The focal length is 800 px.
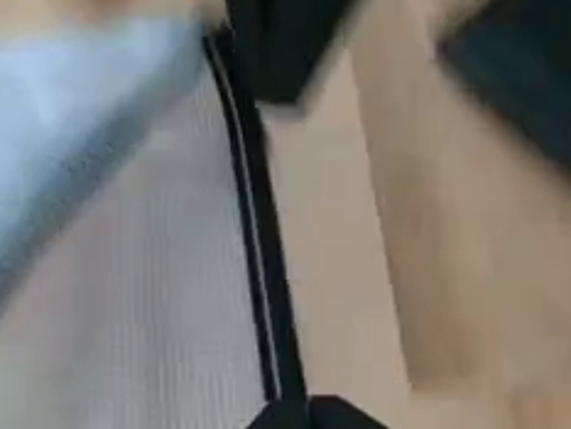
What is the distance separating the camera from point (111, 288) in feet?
0.89

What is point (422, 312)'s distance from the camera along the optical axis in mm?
264

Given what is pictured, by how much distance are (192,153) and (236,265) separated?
0.192ft

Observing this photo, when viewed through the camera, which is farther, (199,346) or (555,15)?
(555,15)

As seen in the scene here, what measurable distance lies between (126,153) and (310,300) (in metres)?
0.10

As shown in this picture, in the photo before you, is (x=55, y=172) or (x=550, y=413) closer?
(x=550, y=413)

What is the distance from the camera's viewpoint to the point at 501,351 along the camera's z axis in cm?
25.4

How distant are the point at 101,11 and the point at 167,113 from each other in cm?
8.0

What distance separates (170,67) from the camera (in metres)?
0.35

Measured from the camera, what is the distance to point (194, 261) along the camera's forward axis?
0.28 metres

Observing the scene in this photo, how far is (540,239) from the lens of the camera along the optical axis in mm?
284

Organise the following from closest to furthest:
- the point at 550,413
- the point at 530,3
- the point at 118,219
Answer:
the point at 550,413, the point at 118,219, the point at 530,3

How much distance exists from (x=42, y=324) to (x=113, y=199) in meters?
0.06

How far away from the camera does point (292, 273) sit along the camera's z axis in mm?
274

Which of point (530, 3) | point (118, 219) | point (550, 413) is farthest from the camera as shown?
point (530, 3)

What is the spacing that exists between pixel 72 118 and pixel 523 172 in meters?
0.18

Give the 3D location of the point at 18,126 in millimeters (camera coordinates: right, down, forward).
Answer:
(-110, -36, 324)

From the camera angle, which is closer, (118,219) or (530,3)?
(118,219)

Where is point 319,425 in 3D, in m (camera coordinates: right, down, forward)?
(0.004, 0.024, 0.090)

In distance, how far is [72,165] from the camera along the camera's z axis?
12.17 inches

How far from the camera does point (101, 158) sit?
312 mm

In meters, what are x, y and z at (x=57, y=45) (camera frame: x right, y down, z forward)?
(-0.102, -0.075, 0.359)

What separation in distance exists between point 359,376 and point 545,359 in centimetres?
5.9
